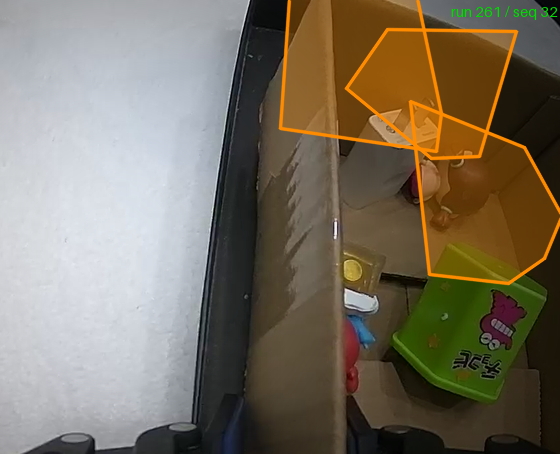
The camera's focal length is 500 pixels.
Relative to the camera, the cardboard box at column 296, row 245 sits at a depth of fifteen centimetres.
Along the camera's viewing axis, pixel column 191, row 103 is twenty-seven centimetres out.
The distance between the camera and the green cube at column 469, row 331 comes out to eighteen centimetres.
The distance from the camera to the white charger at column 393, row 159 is twenty-two centimetres.
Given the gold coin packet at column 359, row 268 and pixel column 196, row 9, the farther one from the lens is pixel column 196, row 9.
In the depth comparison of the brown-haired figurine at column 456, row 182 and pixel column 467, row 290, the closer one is pixel column 467, row 290.
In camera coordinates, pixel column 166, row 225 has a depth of twenty-three centimetres.
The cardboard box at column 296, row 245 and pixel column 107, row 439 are eleven centimetres apart.
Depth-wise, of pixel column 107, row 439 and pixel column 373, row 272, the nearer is pixel column 107, row 439.
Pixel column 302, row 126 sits seventeen centimetres from the camera.
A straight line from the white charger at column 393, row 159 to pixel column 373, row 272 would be six centimetres long.
